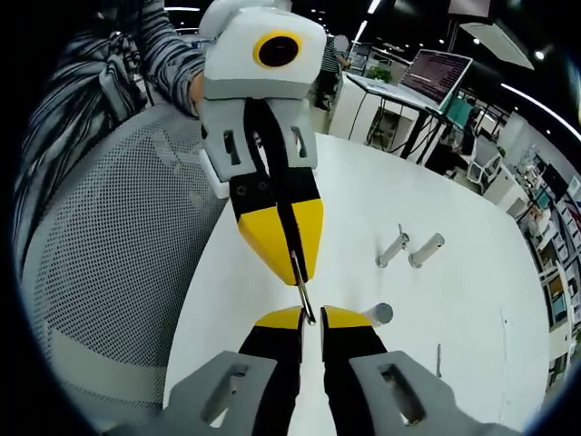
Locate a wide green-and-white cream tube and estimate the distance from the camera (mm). I can't tell, because I don't see any wide green-and-white cream tube.
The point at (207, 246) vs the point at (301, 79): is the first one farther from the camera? Yes.
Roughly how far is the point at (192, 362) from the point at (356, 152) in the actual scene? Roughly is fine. About 505 mm apart.
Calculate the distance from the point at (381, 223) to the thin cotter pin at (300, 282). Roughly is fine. roughly 233 mm
